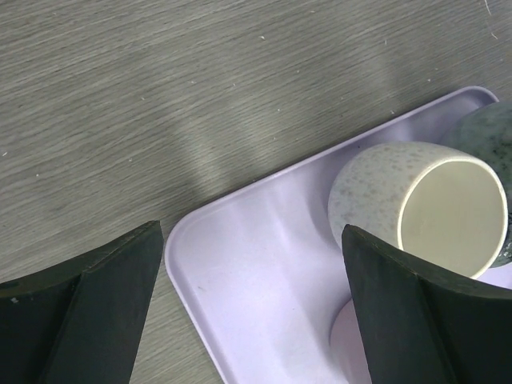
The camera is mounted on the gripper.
Prompt: Is the gap between the fingertips and the cream-white cup smaller than 26 centimetres? Write 1 for yes and 0 for no.
Response: 1

